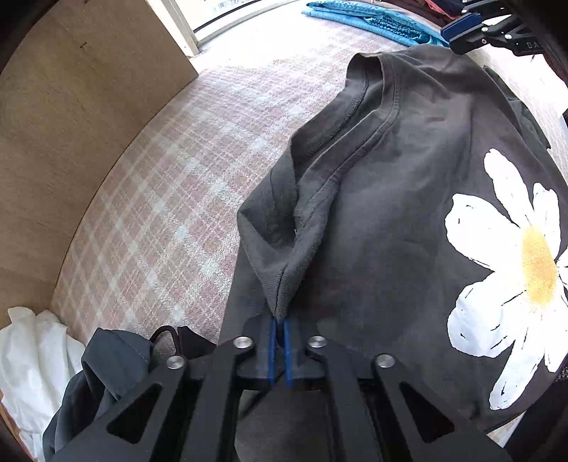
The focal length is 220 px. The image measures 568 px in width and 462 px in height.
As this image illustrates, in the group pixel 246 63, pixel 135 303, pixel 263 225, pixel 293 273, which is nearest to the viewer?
pixel 293 273

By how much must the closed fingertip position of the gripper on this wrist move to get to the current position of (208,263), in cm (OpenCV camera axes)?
(-5.2, -1.7, 1.8)

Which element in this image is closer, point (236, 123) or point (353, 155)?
point (353, 155)

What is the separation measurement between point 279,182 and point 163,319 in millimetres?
137

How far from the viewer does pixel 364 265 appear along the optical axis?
12.6cm

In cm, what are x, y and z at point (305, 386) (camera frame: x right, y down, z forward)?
(0.8, 5.1, 6.3)

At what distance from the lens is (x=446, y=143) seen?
0.131 meters

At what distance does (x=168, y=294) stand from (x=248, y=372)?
0.377ft

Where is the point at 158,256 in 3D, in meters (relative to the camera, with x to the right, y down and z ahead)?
(-0.102, 0.014, 0.158)

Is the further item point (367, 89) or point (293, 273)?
point (367, 89)

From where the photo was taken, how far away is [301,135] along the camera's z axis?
0.482 feet

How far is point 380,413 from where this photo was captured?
4.8 centimetres

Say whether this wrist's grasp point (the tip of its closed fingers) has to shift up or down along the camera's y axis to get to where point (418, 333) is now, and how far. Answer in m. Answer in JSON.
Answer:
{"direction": "down", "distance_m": 0.026}

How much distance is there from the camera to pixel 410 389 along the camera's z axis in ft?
0.160

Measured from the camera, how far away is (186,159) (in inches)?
6.90

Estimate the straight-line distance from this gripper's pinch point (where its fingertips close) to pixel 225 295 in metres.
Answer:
0.039

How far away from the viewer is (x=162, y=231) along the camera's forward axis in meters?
0.163

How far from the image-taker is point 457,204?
4.91 inches

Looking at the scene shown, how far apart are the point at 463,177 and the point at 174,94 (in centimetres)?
33.4

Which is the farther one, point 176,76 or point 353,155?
point 176,76

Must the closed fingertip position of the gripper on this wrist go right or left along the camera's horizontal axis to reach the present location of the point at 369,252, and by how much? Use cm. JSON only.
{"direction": "right", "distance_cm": 5.4}

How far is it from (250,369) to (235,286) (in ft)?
0.232

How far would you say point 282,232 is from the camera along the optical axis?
0.133 m

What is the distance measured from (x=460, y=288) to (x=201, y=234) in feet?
0.633

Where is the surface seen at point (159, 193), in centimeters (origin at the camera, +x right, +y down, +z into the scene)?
(-11.1, -4.2, 17.3)

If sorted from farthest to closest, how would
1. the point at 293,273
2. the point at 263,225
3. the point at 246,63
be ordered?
1. the point at 246,63
2. the point at 263,225
3. the point at 293,273

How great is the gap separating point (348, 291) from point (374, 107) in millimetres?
159
